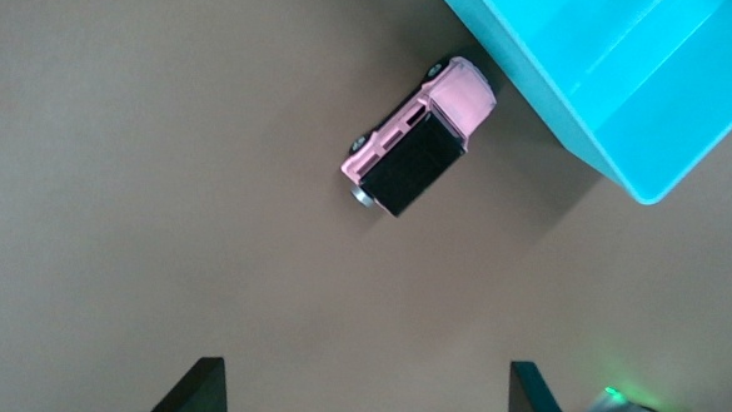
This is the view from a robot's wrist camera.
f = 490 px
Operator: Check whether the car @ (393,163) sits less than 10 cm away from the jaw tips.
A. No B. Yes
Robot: A
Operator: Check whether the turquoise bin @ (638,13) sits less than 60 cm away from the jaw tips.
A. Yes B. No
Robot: A
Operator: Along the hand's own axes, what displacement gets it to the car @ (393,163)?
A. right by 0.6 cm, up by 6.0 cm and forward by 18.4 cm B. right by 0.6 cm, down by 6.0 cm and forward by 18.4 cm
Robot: A
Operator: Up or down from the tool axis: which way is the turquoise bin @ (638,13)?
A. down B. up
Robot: B
